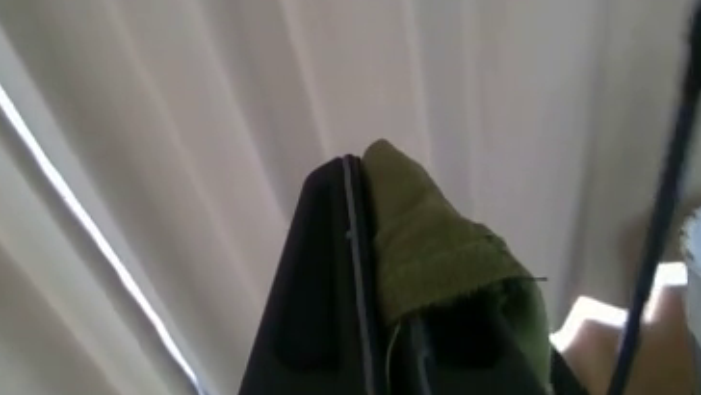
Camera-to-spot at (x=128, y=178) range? Maybe 26.2 inches.
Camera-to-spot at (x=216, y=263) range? Maybe 33.0 inches.
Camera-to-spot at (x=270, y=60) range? Maybe 26.0 inches.
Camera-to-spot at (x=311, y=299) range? Maybe 3.8 inches.
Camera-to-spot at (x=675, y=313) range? Maybe 47.7 inches.
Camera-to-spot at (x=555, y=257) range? Maybe 41.4 inches.
